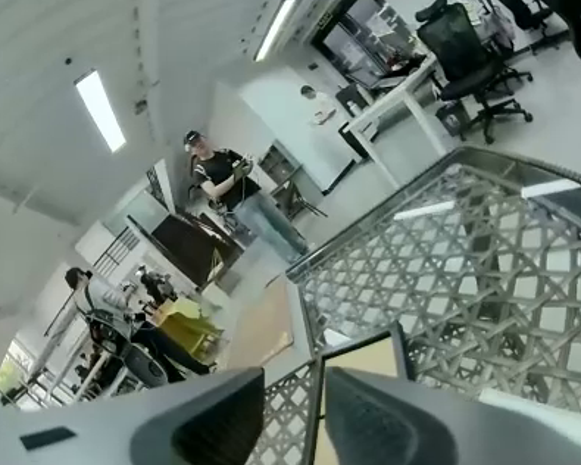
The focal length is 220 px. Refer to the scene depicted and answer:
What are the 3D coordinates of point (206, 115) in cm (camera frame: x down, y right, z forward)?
(-241.3, -169.3, 421.5)

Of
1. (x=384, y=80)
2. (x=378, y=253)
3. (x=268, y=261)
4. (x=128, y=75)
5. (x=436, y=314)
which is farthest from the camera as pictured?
(x=268, y=261)

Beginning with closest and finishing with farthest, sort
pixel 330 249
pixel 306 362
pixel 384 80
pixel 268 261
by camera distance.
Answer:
pixel 306 362 → pixel 330 249 → pixel 384 80 → pixel 268 261

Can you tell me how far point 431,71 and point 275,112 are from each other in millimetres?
2654

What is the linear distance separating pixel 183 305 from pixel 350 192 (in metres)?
2.497

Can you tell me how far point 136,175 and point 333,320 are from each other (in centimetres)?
431.2

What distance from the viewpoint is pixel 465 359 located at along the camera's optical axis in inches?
5.68

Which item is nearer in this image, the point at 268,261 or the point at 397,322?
the point at 397,322

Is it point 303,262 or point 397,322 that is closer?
point 397,322

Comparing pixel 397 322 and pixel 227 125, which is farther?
pixel 227 125

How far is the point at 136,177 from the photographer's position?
3438mm

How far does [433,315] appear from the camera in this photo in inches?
8.02

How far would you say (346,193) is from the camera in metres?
3.124

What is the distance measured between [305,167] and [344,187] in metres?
0.811

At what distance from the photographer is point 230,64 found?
337.8 cm

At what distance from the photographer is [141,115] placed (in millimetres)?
2657

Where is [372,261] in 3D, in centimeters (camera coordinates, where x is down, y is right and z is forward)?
(4.7, 14.0, 36.3)

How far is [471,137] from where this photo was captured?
159.4 centimetres

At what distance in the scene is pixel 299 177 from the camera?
12.557 ft

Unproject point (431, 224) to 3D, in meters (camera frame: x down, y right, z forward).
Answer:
(-0.017, 0.218, 0.313)

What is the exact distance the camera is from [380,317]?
0.849 ft

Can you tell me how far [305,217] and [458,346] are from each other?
3.674 meters

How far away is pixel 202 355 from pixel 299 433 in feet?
9.211
